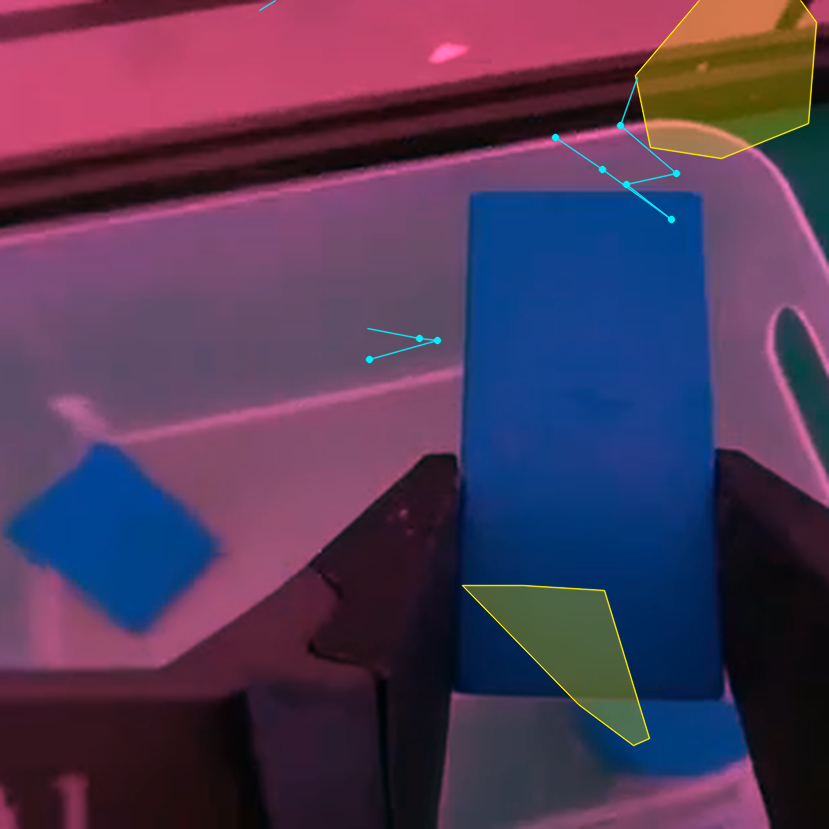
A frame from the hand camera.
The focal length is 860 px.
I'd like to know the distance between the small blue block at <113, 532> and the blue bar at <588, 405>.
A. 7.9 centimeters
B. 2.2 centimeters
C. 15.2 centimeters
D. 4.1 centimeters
C
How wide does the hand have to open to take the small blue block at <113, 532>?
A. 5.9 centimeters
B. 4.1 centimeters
B
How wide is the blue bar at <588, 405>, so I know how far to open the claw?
2.8 centimeters
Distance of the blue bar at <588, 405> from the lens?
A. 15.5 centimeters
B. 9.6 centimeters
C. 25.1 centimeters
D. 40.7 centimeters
B
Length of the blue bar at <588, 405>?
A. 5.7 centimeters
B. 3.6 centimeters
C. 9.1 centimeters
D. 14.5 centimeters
A
